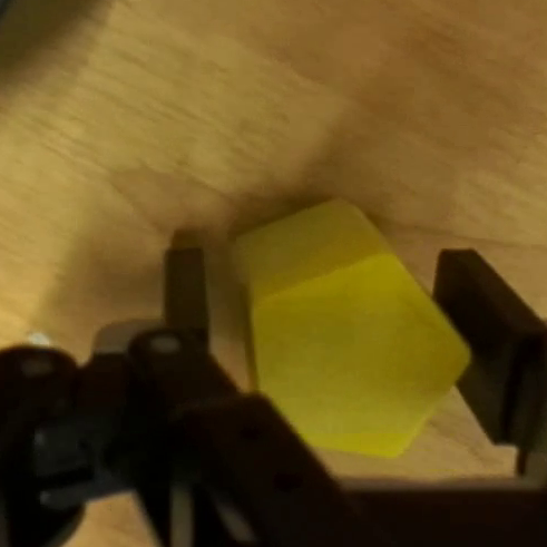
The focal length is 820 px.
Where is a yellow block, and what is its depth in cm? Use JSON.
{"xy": [350, 352], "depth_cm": 14.3}
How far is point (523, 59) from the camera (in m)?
0.167
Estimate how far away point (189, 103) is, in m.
0.168
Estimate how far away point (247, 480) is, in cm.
8.7
